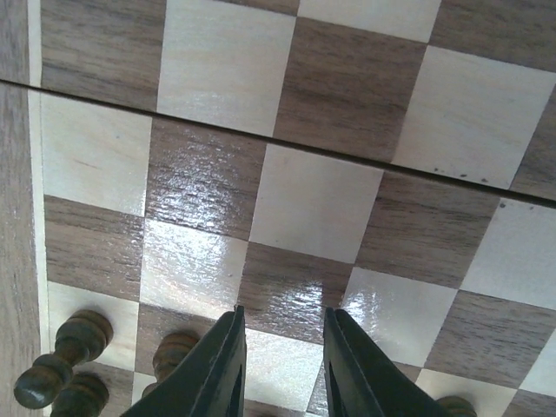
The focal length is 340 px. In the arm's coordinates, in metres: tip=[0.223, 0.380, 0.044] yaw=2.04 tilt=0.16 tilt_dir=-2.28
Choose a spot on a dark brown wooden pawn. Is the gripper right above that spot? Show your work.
Dark brown wooden pawn: at (85, 334)
Where the gripper would land: (285, 310)
Offset right in the picture ≈ -0.062 m
Offset up in the picture ≈ -0.007 m
Picture right, in the arm's axes = (cos(yaw), sin(yaw)) = (cos(2.04), sin(2.04)) = (-0.452, 0.892)
Picture up, in the arm's axes = (-sin(yaw), cos(yaw)) = (-0.892, -0.452)
Move = offset right × picture right + offset up × picture up = -0.062 × (-0.452, 0.892) + (-0.007) × (-0.892, -0.452) = (0.034, -0.052) m
Goal = tip + move = (0.223, 0.380) + (0.034, -0.052) = (0.257, 0.328) m
Length of the move = √(0.034² + (-0.052)²) = 0.062 m
Lined up (within 0.02 m)? 0.062 ≥ 0.02, so no
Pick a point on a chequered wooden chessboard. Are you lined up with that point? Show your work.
Chequered wooden chessboard: at (180, 221)
Where the gripper would land: (285, 310)
Offset right in the picture ≈ -0.030 m
Offset up in the picture ≈ 0.029 m
Picture right, in the arm's axes = (cos(yaw), sin(yaw)) = (cos(2.04), sin(2.04)) = (-0.452, 0.892)
Picture up, in the arm's axes = (-sin(yaw), cos(yaw)) = (-0.892, -0.452)
Move = offset right × picture right + offset up × picture up = -0.030 × (-0.452, 0.892) + 0.029 × (-0.892, -0.452) = (-0.012, -0.040) m
Goal = tip + move = (0.223, 0.380) + (-0.012, -0.040) = (0.211, 0.340) m
Length of the move = √((-0.012)² + (-0.040)²) = 0.042 m
Lined up (within 0.02 m)? 0.042 ≥ 0.02, so no
